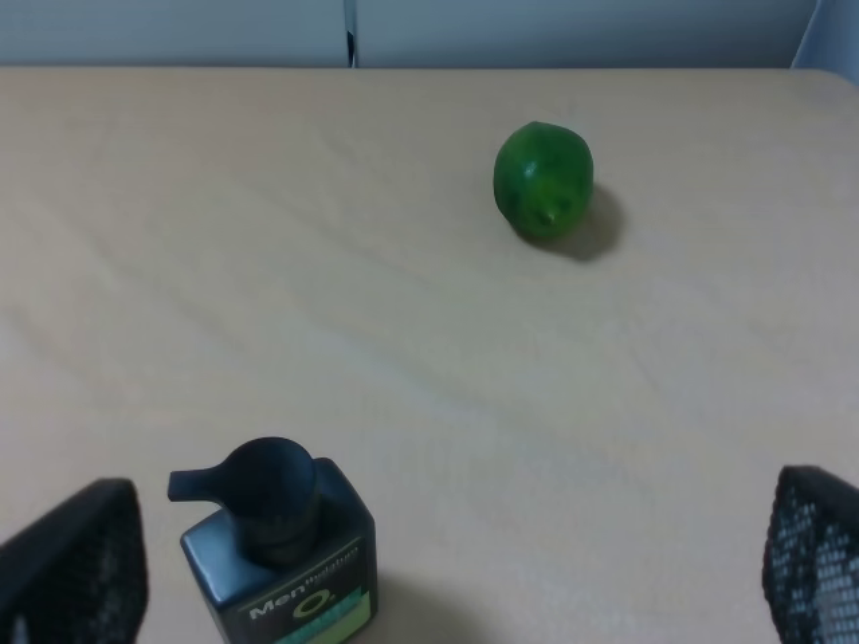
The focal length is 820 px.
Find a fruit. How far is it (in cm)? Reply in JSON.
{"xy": [544, 164], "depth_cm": 50.0}
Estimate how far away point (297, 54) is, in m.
0.690
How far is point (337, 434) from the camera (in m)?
0.444
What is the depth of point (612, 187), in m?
0.581
